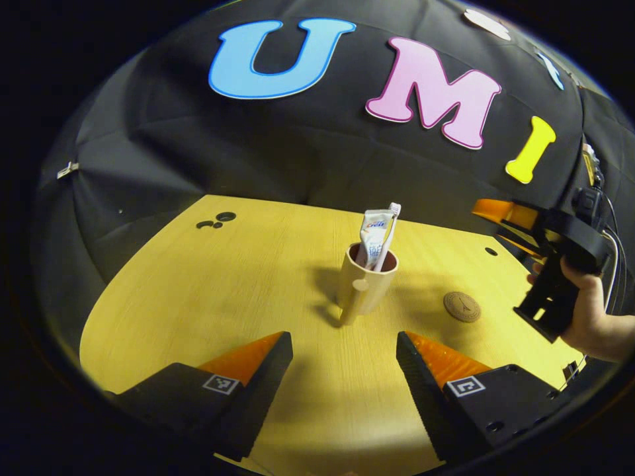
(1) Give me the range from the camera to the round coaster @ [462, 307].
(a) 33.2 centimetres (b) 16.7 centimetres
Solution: (a)
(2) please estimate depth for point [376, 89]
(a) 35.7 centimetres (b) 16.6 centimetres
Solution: (a)
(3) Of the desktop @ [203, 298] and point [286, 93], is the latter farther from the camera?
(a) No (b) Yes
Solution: (b)
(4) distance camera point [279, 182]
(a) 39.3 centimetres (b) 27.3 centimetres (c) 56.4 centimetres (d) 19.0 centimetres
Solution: (c)
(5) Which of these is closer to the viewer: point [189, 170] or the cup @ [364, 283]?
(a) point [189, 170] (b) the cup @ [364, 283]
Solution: (b)
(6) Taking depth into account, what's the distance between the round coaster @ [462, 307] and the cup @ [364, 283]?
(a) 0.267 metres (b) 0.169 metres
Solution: (a)
